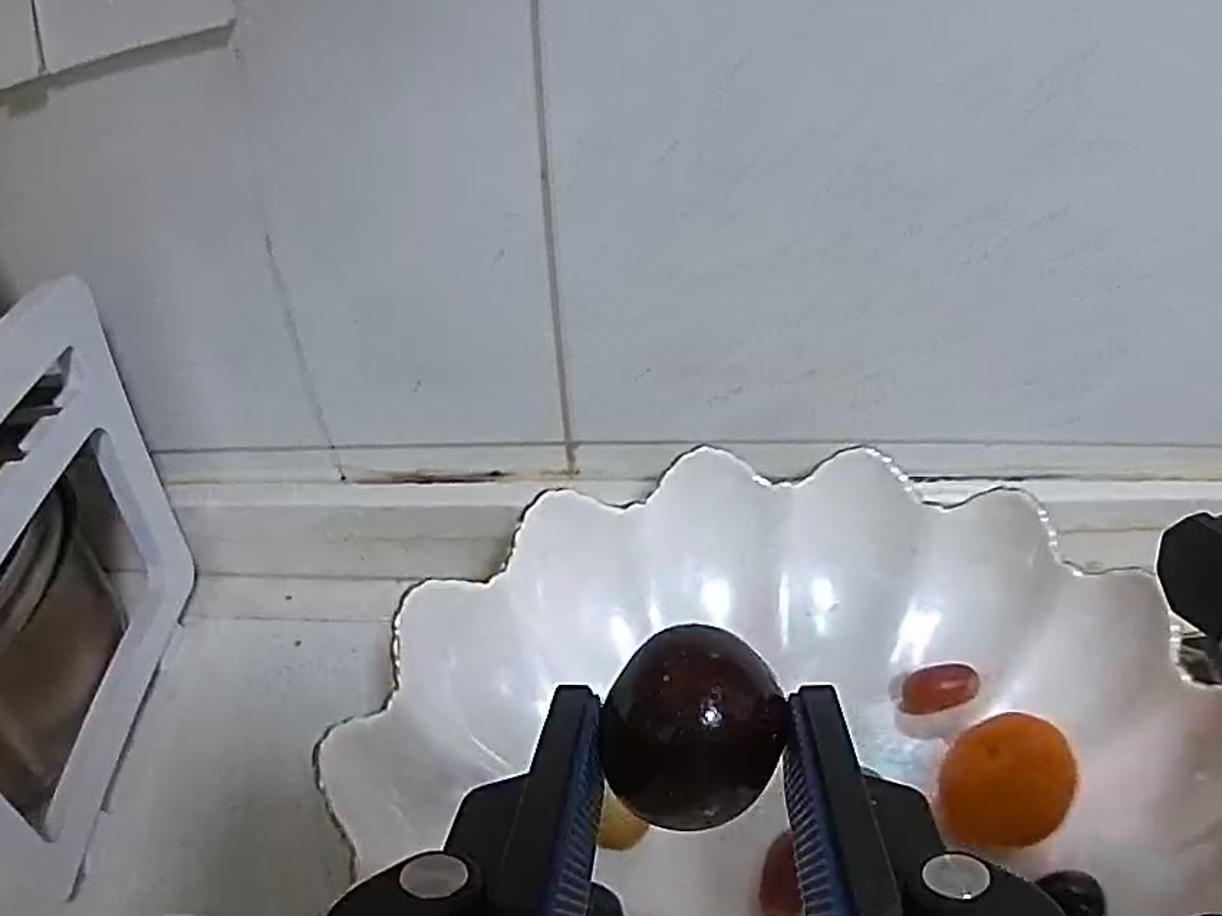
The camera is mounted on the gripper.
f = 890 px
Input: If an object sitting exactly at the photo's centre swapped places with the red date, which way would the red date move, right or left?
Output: left
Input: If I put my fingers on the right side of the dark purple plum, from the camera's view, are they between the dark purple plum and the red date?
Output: yes
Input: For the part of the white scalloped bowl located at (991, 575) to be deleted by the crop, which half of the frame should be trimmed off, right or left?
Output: right
